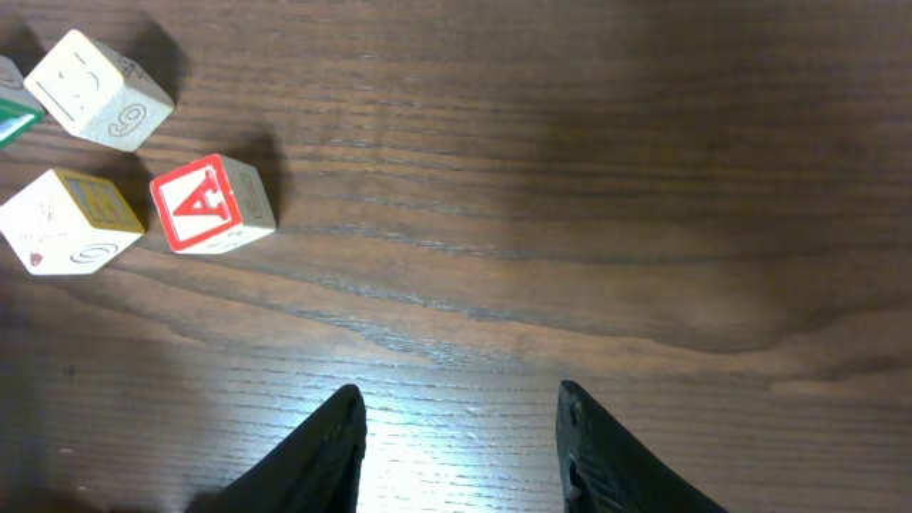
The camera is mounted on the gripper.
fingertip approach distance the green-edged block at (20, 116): 5.3 inches
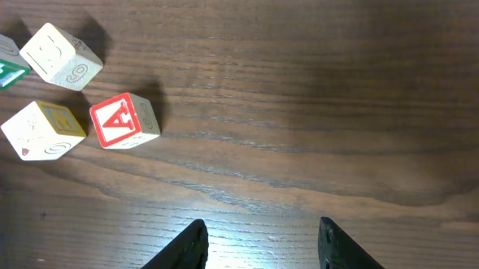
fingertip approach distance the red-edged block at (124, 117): 3.6 inches
